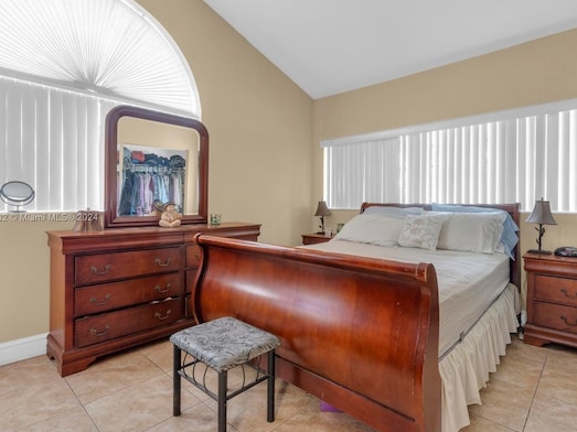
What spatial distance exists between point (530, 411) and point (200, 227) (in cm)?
258

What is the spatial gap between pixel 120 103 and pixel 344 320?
105 inches

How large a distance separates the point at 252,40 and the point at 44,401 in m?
3.70

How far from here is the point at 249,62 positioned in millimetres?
3825

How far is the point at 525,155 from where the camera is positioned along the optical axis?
287 cm

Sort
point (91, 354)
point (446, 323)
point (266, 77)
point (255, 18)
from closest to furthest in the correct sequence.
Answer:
point (446, 323) < point (91, 354) < point (255, 18) < point (266, 77)

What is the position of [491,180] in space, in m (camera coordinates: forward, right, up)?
(3.06, 1.99, 0.35)

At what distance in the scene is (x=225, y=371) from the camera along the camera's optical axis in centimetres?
143

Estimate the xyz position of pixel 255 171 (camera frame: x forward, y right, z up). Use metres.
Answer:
(3.88, -0.38, 0.53)

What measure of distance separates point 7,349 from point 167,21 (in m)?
2.95

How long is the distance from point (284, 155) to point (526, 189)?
106 inches

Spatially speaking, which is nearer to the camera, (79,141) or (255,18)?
(79,141)

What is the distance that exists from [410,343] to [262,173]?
3.02 metres

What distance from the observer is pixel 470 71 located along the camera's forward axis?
3143 millimetres

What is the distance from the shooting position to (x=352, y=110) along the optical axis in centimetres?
415

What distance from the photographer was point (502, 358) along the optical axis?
2255mm

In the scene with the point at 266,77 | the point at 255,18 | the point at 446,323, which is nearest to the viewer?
the point at 446,323

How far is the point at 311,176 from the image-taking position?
15.2 feet

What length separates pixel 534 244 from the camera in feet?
9.17

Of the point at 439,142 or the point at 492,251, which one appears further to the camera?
the point at 439,142

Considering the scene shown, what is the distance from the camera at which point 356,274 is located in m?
1.43

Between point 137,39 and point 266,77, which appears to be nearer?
point 137,39

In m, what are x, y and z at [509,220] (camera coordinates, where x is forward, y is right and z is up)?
(2.76, 1.96, -0.04)
